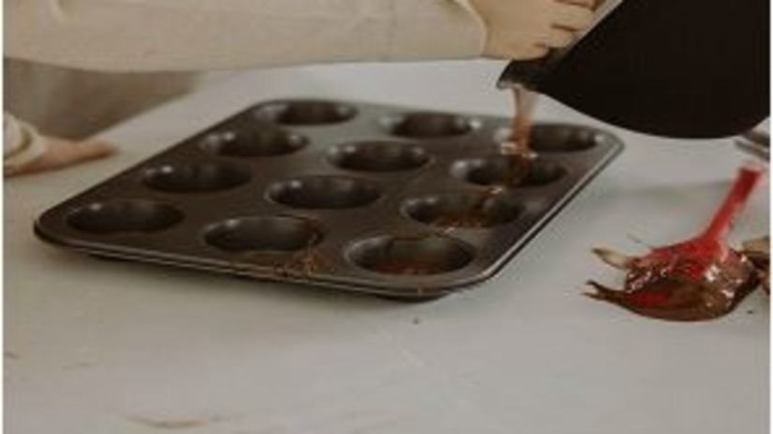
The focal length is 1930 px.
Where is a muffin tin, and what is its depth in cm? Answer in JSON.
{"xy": [336, 198], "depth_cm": 123.4}
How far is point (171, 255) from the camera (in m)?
1.106
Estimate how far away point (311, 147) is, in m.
1.312
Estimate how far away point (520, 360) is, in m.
1.023
